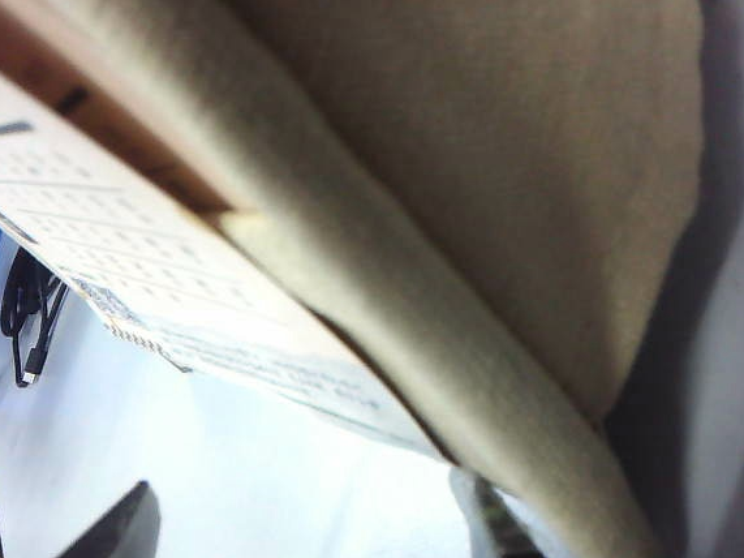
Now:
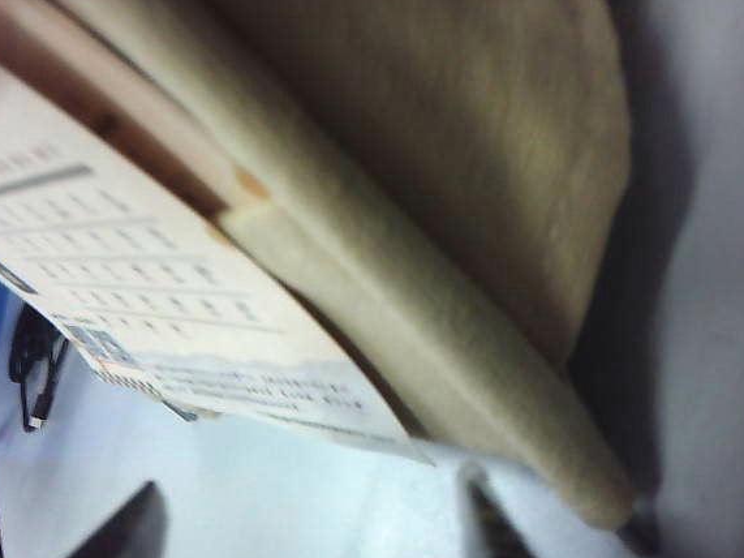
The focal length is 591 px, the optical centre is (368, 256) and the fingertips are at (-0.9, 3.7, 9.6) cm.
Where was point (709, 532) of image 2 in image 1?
out of view
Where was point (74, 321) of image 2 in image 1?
[79, 275]
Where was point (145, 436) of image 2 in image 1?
[146, 394]
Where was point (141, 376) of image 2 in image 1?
[149, 336]
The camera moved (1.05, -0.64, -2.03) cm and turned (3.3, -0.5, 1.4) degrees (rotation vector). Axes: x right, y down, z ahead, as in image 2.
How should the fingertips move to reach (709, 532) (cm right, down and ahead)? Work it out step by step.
In image 1: out of view, so can't triangulate
Estimated depth ~ 9.3 cm
Right of the camera = (x - centre x) * depth / focal length = (709 - 368) * 9.3 / 591 = 5.4 cm
Down from the camera = (y - centre y) * depth / focal length = (532 - 256) * 9.3 / 591 = 4.3 cm
From the fingertips = (right, down, depth) - fingertips = (5.4, 4.3, 9.3) - (-0.9, 3.7, 9.6) = (6.3, 0.6, -0.3) cm
If I closed now, would that point be between the fingertips? no
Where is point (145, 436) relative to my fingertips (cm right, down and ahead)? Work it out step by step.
In image 1: (146, 394)
Lens distortion: small
Corrected for the turn = (146, 394) rotated by (-3.3, 0.5, -1.4) degrees = (152, 435)
Disparity in x = 152 - 145 = 7 px, too small to triangulate
Estimated depth ~ 28.0 cm
Right of the camera = (x - centre x) * depth / focal length = (145 - 368) * 28.0 / 591 = -10.6 cm
Down from the camera = (y - centre y) * depth / focal length = (436 - 256) * 28.0 / 591 = 8.5 cm
From the fingertips = (right, down, depth) - fingertips = (-10.6, 8.5, 28.0) - (-0.9, 3.7, 9.6) = (-9.7, 4.8, 18.4) cm
If I closed now, would that point be between the fingertips? no
